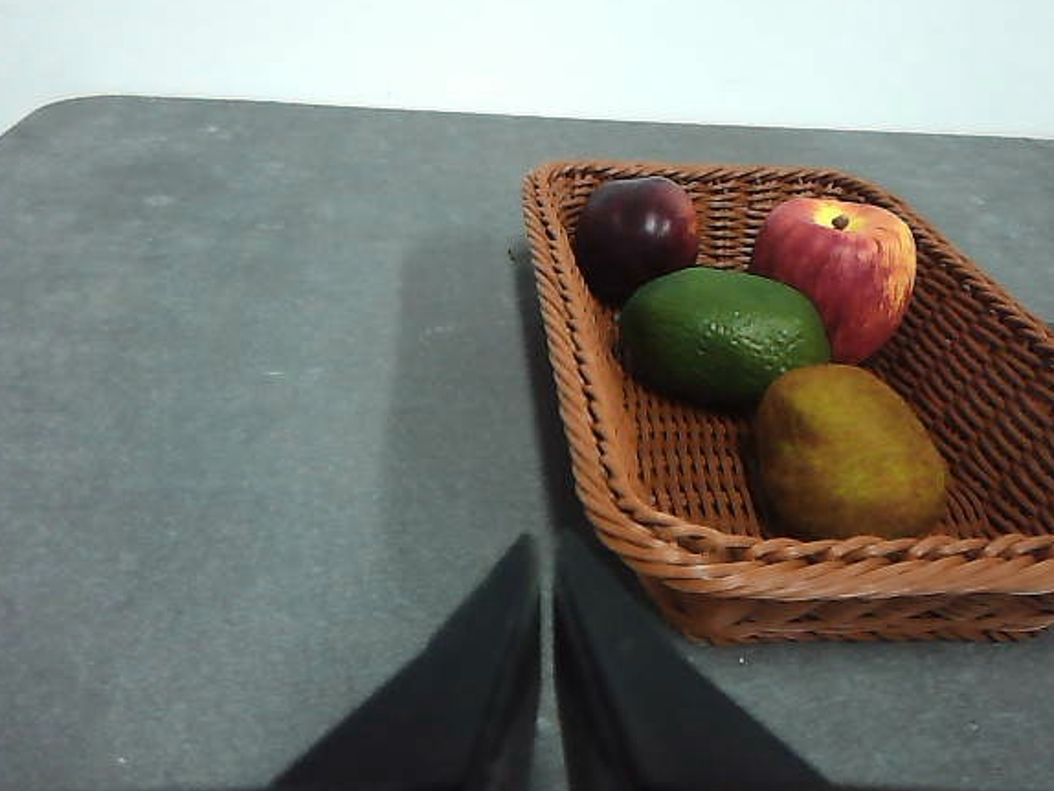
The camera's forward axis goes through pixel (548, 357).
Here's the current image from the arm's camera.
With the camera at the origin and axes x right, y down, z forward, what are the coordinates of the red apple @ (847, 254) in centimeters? (12.5, -4.3, 34.8)
